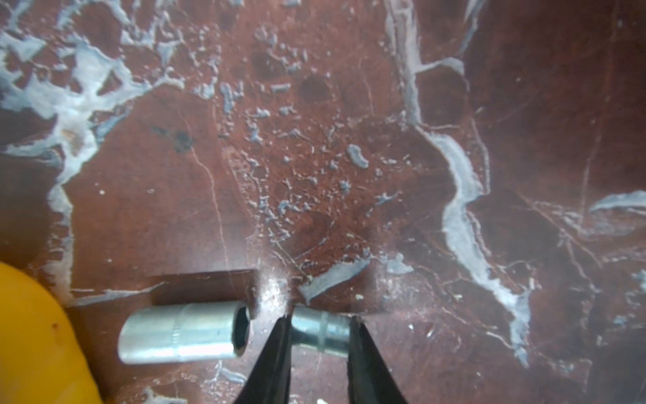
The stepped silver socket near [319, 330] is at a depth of 3.5 in.
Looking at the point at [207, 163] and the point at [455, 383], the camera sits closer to the point at [207, 163].
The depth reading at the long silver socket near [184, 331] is 3.5 in.
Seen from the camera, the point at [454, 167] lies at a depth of 3.5 in.
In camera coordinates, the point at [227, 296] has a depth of 4.1 in.
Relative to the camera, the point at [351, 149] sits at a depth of 3.4 in.
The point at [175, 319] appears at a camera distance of 3.6 in.
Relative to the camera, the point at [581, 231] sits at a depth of 3.6 in.
